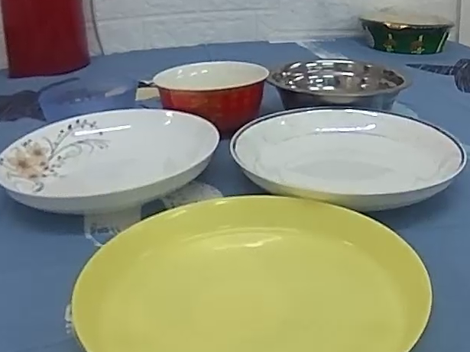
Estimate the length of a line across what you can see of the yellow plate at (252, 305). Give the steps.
Actual size ≈ 17.6 cm
Opposite edges: (69, 311), (431, 311)
Size in the image = 431 − 69 = 362 px
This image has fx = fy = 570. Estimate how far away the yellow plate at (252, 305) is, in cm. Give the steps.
Depth = focal length × actual size / size in the image = 570 × 17.6 / 362 = 27.7 cm
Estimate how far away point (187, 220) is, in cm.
35.2
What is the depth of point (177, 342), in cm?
27.3
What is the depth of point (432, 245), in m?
0.350
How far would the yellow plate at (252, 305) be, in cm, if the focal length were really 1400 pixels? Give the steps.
Depth = focal length × actual size / size in the image = 1400 × 17.6 / 362 = 68.1 cm
